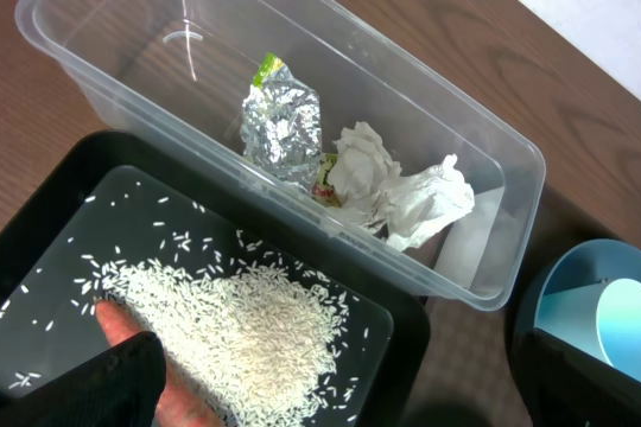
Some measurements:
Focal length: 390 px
- Cropping away the half of the image with the light-blue cup, which half would be kept, left or right?
- left
- Horizontally speaking, is the light-blue cup between the foil wrapper and the left edge of the image?
- no
- If fog creeps into the image from the top edge, which of the foil wrapper or the light-blue cup is swallowed first?
- the foil wrapper
